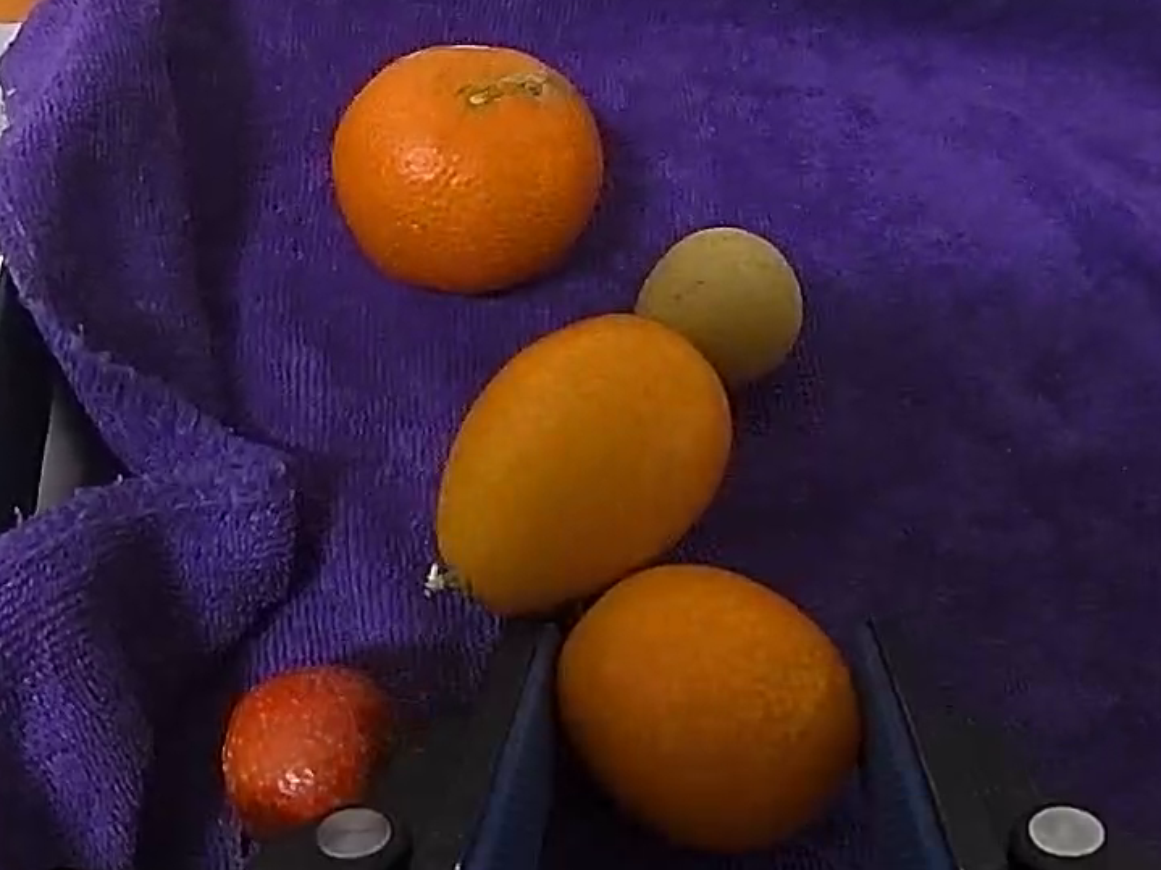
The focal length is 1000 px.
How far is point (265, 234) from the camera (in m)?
0.151
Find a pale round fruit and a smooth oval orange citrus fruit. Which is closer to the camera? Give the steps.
Pale round fruit: pixel (724, 288), depth ~ 14.3 cm
Smooth oval orange citrus fruit: pixel (706, 696), depth ~ 10.6 cm
Comparison: 10.6 < 14.3
Closer to the camera: smooth oval orange citrus fruit
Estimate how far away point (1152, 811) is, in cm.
13.4
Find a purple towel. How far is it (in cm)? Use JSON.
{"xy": [1039, 171], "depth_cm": 20.6}
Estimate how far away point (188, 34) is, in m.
0.145
